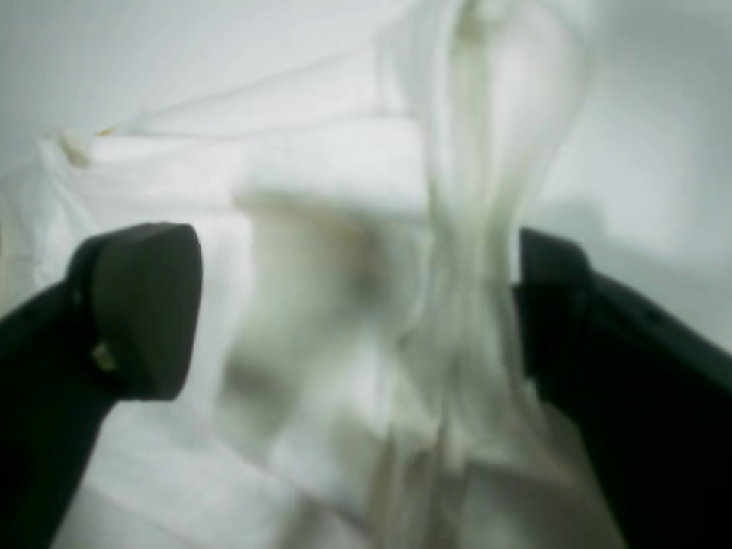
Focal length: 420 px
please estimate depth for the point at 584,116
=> 4.4 in
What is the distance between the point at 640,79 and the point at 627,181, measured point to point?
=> 1.0 in
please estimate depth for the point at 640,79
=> 4.1 in
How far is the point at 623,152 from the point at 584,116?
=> 0.5 in
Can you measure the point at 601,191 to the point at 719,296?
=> 1.3 in
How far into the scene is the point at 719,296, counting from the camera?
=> 3.8 in
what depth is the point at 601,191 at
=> 4.3 in
